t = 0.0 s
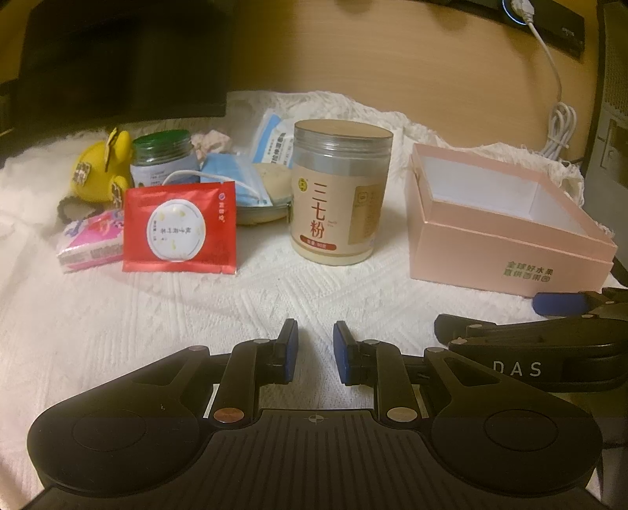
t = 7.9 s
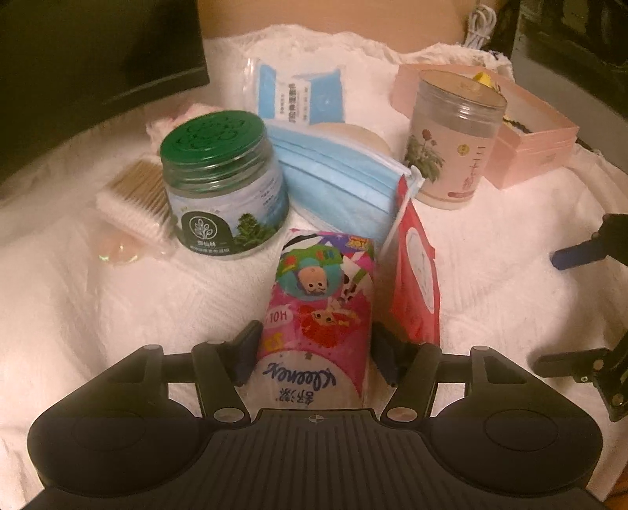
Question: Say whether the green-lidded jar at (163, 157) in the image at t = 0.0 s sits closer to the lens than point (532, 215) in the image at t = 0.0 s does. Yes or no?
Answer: Yes

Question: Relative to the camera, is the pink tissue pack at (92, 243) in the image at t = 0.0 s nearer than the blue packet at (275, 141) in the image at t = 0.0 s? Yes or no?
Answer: Yes

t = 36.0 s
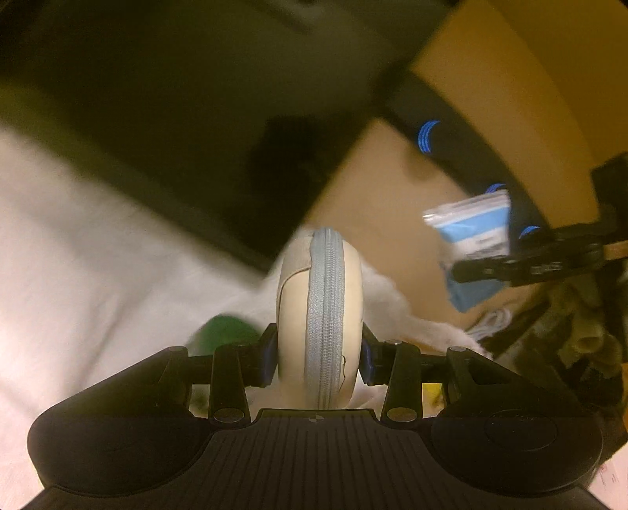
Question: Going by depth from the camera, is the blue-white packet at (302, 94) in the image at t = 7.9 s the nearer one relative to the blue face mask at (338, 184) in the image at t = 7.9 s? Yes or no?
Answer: No

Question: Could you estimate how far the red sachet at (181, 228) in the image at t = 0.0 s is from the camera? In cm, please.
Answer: 23.9 cm, roughly.

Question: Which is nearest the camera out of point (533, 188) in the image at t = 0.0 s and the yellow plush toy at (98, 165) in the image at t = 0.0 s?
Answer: The yellow plush toy at (98, 165) in the image at t = 0.0 s is closer.

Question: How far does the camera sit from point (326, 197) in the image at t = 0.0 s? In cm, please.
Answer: I'd say 24.0 cm.

